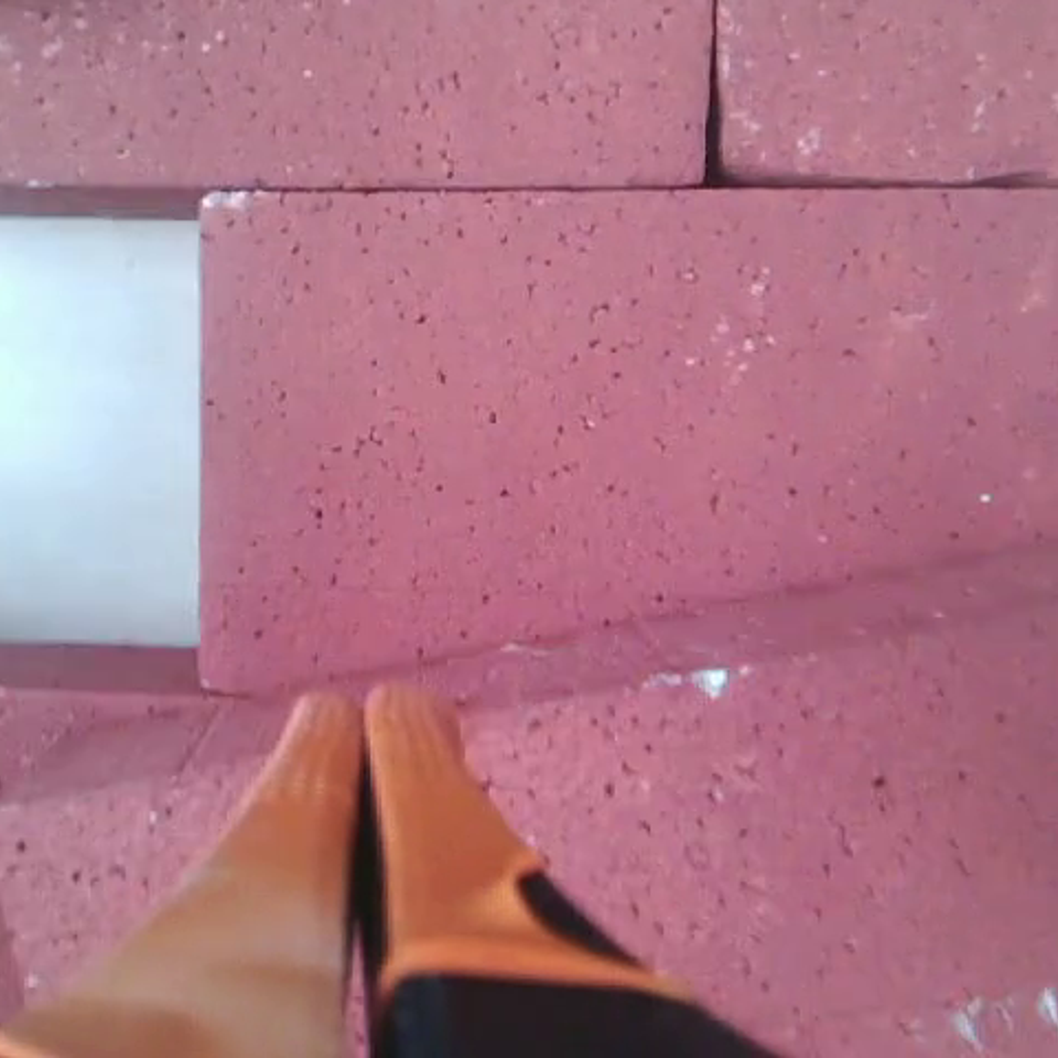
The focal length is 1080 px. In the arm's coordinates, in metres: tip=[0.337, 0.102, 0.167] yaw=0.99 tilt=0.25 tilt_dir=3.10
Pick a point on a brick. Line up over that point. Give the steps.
Brick: at (516, 419)
Spot straight below the gripper: (434, 541)
Error right in the picture: about 0.017 m
Error up in the picture: about 0.028 m
Picture right, in the arm's axes = (cos(yaw), sin(yaw)) = (cos(0.99), sin(0.99)) = (0.549, 0.836)
Picture up, in the arm's axes = (-sin(yaw), cos(yaw)) = (-0.836, 0.549)
Move = error right * picture right + error up * picture up = 0.017 * (0.549, 0.836) + 0.028 * (-0.836, 0.549) = (-0.014, 0.030) m
Goal = tip + move = (0.337, 0.102) + (-0.014, 0.030) = (0.323, 0.132) m
Length of the move = sqrt((-0.014)^2 + 0.030^2) = 0.033 m
Lined up to begin with (within 0.02 m)? 0.033 >= 0.02, so no
